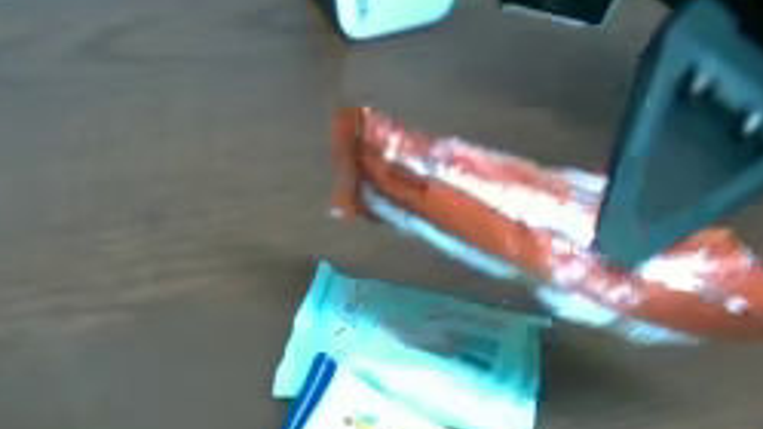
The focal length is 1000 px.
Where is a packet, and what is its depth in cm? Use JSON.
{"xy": [448, 350], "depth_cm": 51.8}
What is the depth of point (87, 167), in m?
0.592
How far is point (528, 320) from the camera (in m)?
0.536
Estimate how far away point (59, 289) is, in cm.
53.0
